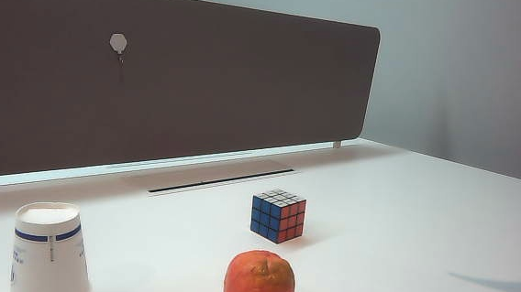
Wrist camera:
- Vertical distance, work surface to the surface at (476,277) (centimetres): 0.0
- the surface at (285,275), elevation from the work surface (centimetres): 5.9
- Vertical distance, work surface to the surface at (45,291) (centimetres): 3.9
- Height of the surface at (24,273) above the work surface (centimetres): 5.6
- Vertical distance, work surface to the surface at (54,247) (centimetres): 8.1
